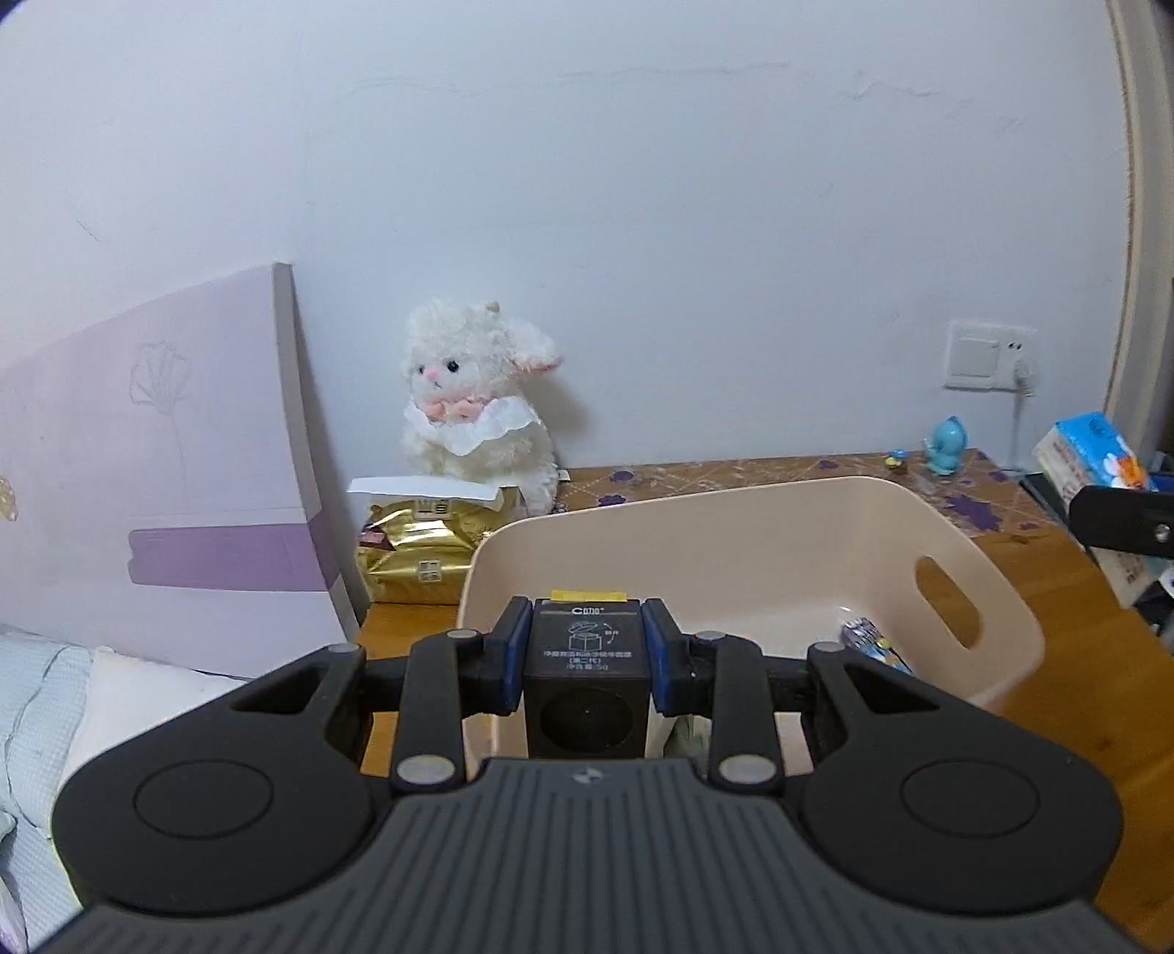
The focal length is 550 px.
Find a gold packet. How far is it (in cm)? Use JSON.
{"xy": [413, 555], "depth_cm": 44.2}
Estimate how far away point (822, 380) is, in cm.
60.8
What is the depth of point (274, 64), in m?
0.411
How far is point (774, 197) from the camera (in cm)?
50.8
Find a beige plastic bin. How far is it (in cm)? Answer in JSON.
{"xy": [776, 564], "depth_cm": 38.7}
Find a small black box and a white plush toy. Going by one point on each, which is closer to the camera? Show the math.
Small black box: pixel (585, 684), depth: about 11.0 cm
White plush toy: pixel (475, 425), depth: about 49.4 cm
Comparison: 11.0 < 49.4
Closer: small black box
